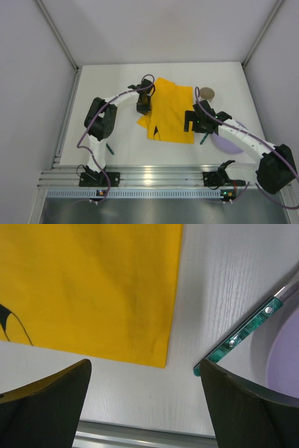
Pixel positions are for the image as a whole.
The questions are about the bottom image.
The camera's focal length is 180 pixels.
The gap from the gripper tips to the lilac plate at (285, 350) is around 15.0 cm.
